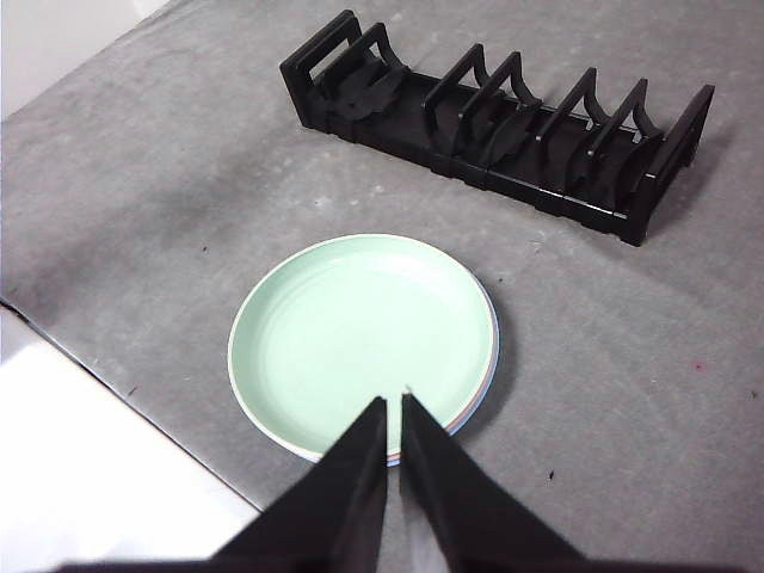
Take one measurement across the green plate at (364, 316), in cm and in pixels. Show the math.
Physical size ≈ 21.0 cm
Edge pixels: (228, 349), (497, 349)
Size in pixels = 497 - 228 = 269 px
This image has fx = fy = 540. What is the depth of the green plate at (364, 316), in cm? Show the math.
Depth = focal length · physical size / size in pixels = 540 · 21.0 / 269 = 42.2 cm
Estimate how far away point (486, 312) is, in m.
0.410
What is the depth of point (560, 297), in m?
0.439
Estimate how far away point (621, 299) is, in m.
0.428
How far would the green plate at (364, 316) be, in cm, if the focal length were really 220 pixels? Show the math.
Depth = focal length · physical size / size in pixels = 220 · 21.0 / 269 = 17.2 cm
